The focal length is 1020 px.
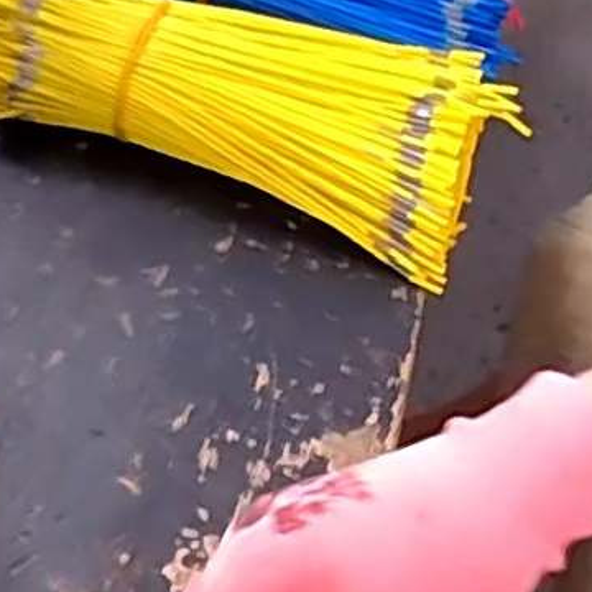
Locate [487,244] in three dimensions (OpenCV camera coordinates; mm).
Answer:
(211, -59, 1160)

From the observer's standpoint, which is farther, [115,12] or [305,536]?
[115,12]

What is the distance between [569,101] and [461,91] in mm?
933

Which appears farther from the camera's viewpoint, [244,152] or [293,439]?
[244,152]

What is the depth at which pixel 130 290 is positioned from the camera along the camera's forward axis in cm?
44.2

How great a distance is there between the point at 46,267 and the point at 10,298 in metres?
0.022

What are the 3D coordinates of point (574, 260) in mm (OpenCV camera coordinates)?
(149, -20, 570)

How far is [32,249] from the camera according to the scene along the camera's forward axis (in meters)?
0.453

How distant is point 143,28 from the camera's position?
0.467 m

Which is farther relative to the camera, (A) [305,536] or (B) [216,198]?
(B) [216,198]

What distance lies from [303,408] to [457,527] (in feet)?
0.454

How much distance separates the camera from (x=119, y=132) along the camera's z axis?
47.2 cm

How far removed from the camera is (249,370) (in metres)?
0.419

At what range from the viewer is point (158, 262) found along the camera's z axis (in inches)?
17.72

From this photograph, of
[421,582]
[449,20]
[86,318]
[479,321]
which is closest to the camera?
[421,582]

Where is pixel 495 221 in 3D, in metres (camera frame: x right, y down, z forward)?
(0.223, -0.086, 1.176)

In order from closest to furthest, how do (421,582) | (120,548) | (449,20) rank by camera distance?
(421,582)
(120,548)
(449,20)

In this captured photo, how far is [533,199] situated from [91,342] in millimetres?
861

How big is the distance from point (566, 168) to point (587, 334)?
27.48 inches

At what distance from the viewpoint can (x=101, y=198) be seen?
0.471 meters

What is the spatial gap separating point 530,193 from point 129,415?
0.876 meters

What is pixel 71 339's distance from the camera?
1.399 ft

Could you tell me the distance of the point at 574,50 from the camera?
4.543ft
